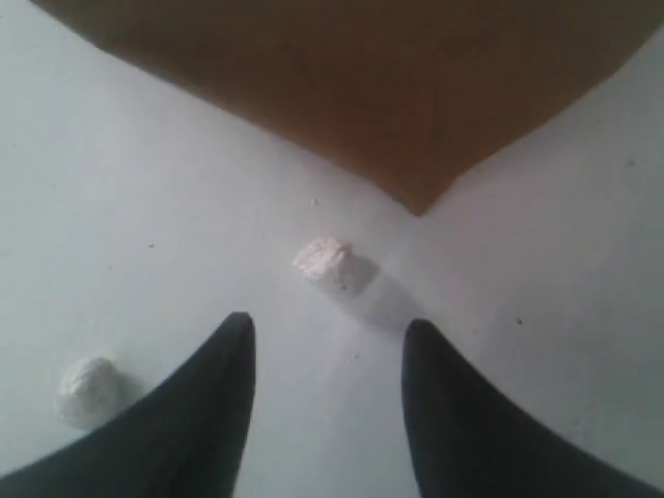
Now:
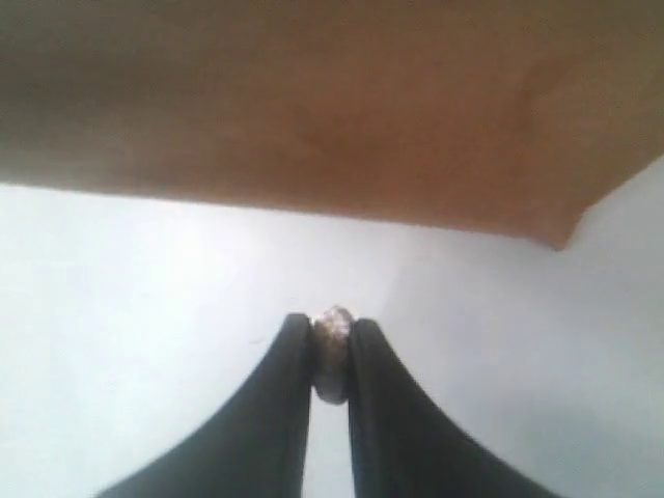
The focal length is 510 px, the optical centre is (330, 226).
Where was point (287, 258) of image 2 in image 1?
[220, 186]
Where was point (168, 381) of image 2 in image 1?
[80, 267]
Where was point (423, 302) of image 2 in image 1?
[324, 242]
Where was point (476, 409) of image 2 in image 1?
[346, 329]
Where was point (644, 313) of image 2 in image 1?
[478, 279]
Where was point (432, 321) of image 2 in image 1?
[327, 257]
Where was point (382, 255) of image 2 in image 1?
[300, 200]
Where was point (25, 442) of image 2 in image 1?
out of view
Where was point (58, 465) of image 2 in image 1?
out of view
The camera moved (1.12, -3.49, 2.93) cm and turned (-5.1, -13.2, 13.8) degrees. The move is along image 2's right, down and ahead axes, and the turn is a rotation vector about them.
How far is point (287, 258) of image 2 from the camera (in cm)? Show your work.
Same point in image 1: (220, 186)
Lens distortion: small
Corrected for the turn = (220, 186) rotated by (5.1, 13.2, -13.8) degrees = (326, 155)
Disparity in y = 155 - 258 = -103 px
Pixels from centre = 155 - 226 = -71 px
Depth = (focal length * move down - pixels from centre * move ahead) / disparity = (510 * (-3.49) - (-71) * 2.93) / (-103) = (-1779.9 - (-208.03)) / (-103) = -1571.87 / (-103) = 15.3 cm
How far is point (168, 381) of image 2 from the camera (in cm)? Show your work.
Same point in image 1: (80, 267)
Lens distortion: small
Corrected for the turn = (80, 267) rotated by (5.1, 13.2, -13.8) degrees = (223, 261)
Disparity in y = 261 - 381 = -120 px
Pixels from centre = 261 - 226 = 35 px
Depth = (focal length * move down - pixels from centre * move ahead) / disparity = (510 * (-3.49) - 35 * 2.93) / (-120) = (-1779.9 - 102.55) / (-120) = -1882.45 / (-120) = 15.7 cm
